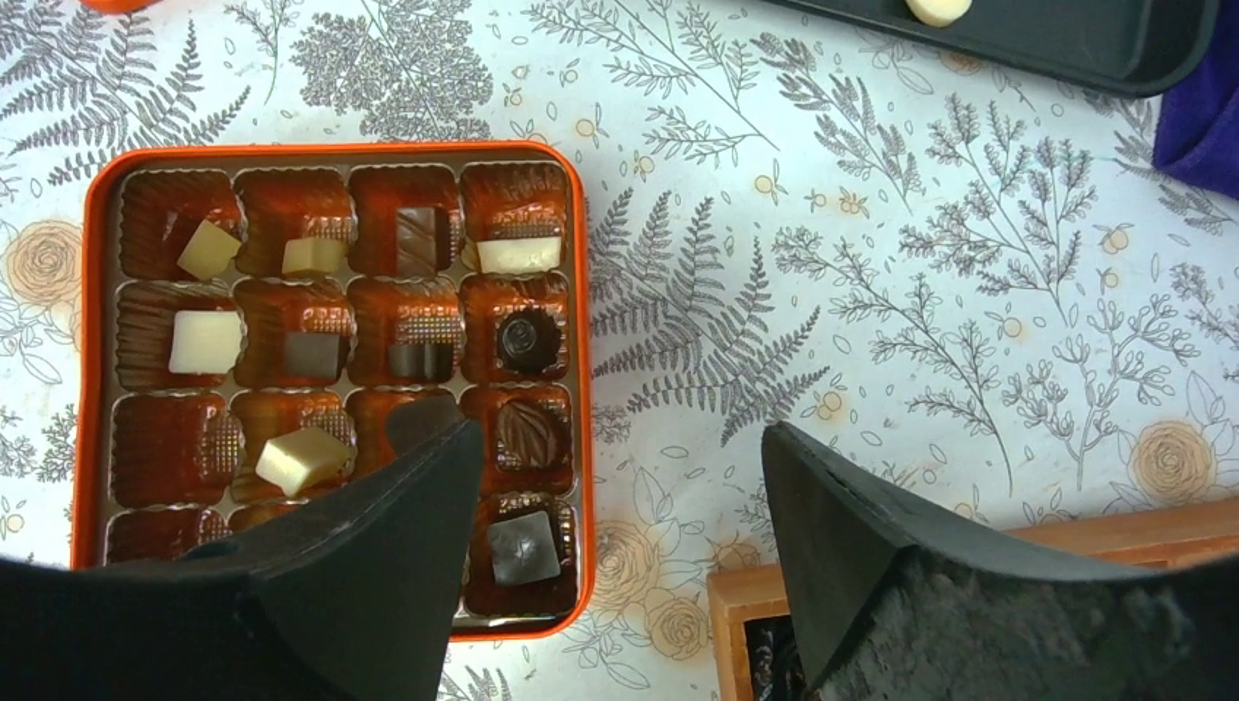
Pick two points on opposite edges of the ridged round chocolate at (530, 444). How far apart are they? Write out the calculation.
Physical span ≈ 2.7 cm
Opposite edges: (530, 403), (530, 468)
Span in pixels = 468 − 403 = 65 px
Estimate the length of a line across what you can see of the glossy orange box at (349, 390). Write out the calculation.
Physical span ≈ 18.4 cm
Opposite edges: (82, 390), (588, 390)
Span in pixels = 588 − 82 = 506 px
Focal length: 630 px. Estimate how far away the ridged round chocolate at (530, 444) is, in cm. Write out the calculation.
Distance from the camera = focal length × physical span ÷ span in pixels = 630 × 2.7 ÷ 65 = 26.2 cm
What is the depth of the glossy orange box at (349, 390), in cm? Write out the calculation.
Distance from the camera = focal length × physical span ÷ span in pixels = 630 × 18.4 ÷ 506 = 22.9 cm
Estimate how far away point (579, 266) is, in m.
0.236
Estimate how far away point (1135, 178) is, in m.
0.305
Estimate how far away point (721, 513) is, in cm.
28.6
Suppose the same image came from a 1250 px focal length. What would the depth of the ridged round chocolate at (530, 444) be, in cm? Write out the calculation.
Distance from the camera = focal length × physical span ÷ span in pixels = 1250 × 2.7 ÷ 65 = 51.9 cm
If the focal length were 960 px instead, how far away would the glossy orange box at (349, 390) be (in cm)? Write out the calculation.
Distance from the camera = focal length × physical span ÷ span in pixels = 960 × 18.4 ÷ 506 = 34.9 cm
